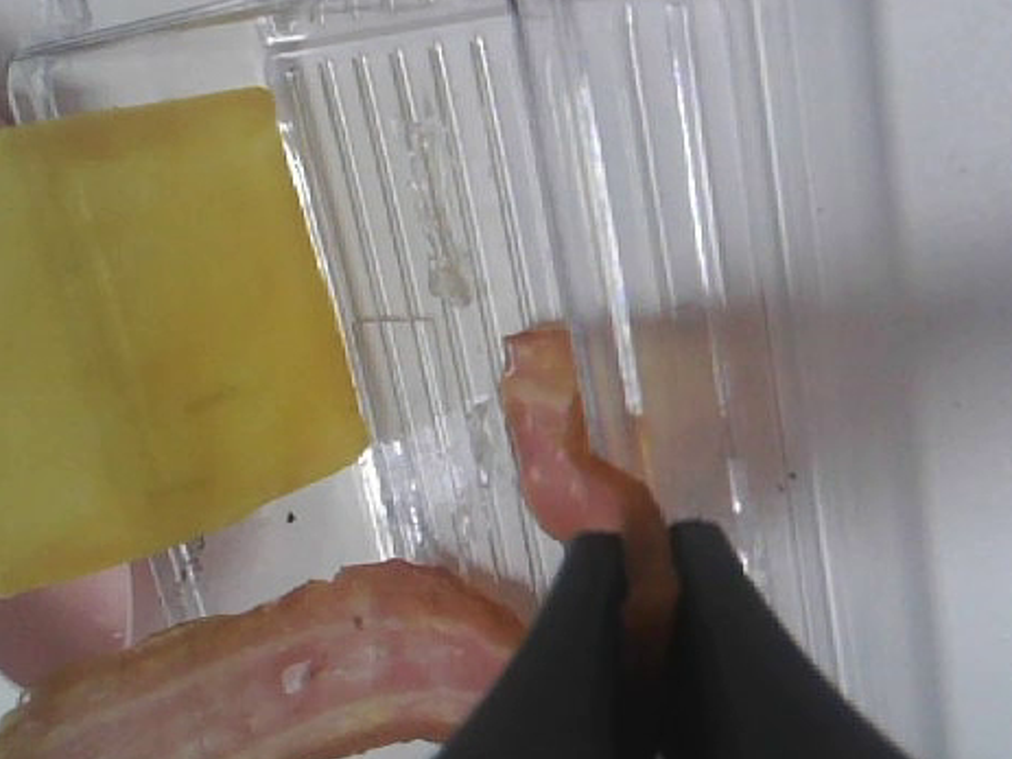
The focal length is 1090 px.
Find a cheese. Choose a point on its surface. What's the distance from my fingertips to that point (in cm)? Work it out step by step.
Where the fingertips would meet: pixel (626, 608), depth ≈ 12.0 cm
Cheese: pixel (136, 364), depth ≈ 21.5 cm
Forward = object depth - fingertip depth = 21.5 - 12.0 = 9.5 cm
Right of the fingertips ≈ -9.6 cm
Down from the fingertips ≈ -2.4 cm
Total distance = √(forward² + right² + down²) = √(9.5² + (-9.6)² + (-2.4)²) = 13.7 cm
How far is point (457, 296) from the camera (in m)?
0.230
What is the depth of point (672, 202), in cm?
18.7
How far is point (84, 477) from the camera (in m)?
0.213
